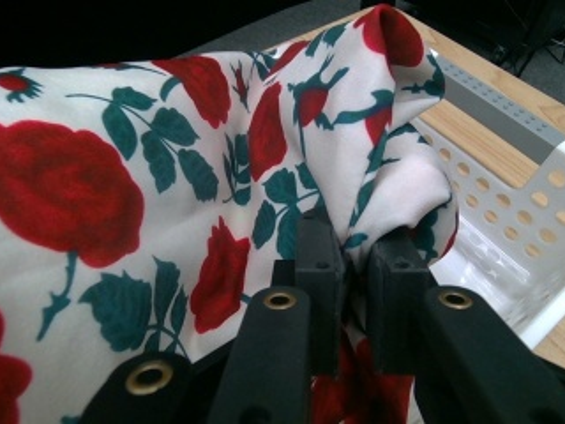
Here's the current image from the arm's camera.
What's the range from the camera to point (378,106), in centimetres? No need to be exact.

8 centimetres.

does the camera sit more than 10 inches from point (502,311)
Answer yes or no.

No.

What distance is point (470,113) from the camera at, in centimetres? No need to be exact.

19 centimetres.

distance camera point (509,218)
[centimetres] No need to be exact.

20 centimetres.

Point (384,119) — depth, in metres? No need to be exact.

0.08 metres.

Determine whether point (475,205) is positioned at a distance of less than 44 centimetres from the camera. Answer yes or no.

Yes.

